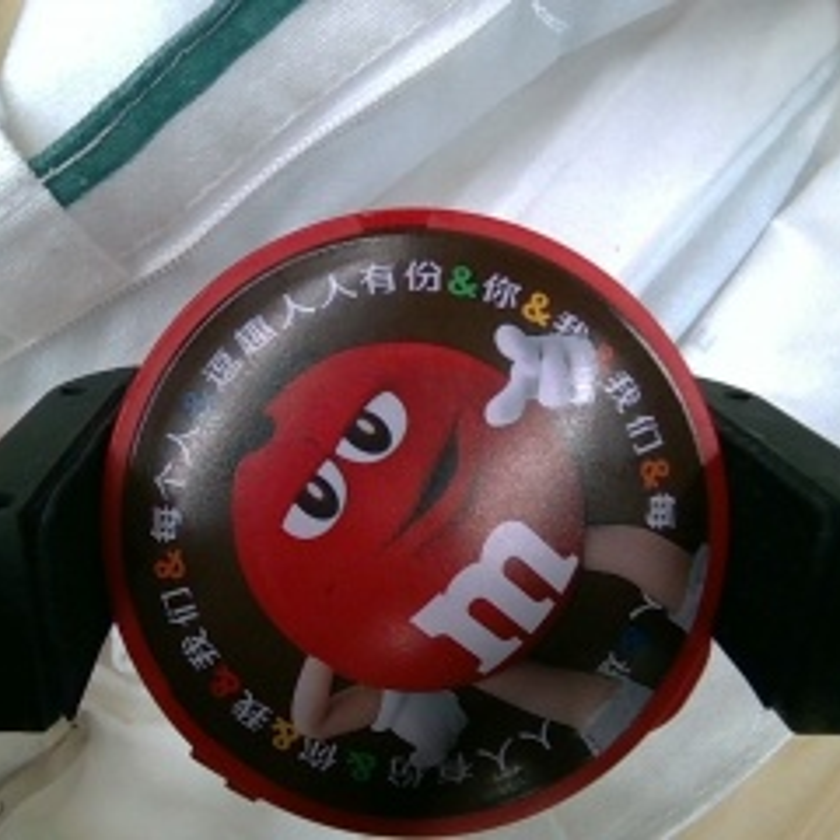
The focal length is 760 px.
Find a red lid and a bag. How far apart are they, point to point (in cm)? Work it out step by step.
Red lid: pixel (418, 481), depth ≈ 7.9 cm
Bag: pixel (803, 159), depth ≈ 19.1 cm
Difference across the image ≈ 13.0 cm
Depth difference = 19.1 - 7.9 = 11.2 cm
Straight-line distance = √(difference across the image² + depth difference²) = √(13.0² + 11.2²) = 17.2 cm
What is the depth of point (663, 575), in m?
0.080
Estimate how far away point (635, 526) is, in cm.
8.0
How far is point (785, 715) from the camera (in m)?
0.077
